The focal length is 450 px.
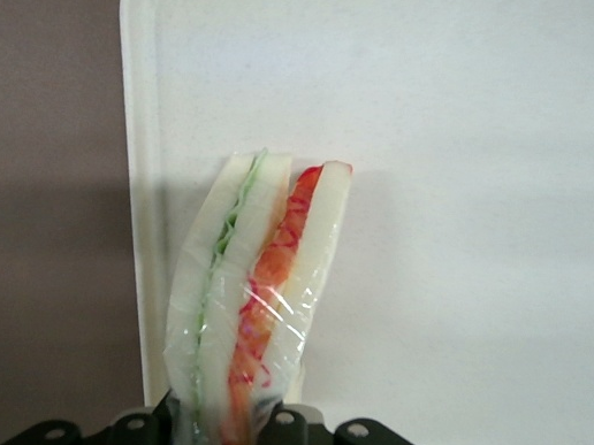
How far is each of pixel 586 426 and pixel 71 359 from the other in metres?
0.260

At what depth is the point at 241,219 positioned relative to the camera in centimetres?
14.5

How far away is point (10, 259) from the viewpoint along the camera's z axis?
8.10 inches

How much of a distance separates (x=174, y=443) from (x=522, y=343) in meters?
0.173

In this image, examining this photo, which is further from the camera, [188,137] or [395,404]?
[395,404]

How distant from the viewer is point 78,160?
0.199m

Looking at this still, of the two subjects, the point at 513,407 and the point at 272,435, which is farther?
the point at 513,407

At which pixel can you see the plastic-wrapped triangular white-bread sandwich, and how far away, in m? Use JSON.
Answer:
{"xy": [253, 329], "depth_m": 0.125}

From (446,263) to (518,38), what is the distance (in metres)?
0.101

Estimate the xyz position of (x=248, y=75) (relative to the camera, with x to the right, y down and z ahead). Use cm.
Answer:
(-2.1, -6.3, 19.3)

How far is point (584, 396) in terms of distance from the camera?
0.221 metres

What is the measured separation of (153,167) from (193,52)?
0.052 m

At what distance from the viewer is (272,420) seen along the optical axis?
107 millimetres

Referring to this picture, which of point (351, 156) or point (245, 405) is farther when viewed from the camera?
point (351, 156)

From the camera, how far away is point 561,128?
0.199 meters

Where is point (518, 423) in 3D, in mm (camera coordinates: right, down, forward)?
(112, 102, 222)

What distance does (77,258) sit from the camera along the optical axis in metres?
0.206

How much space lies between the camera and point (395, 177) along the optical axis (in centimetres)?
20.1
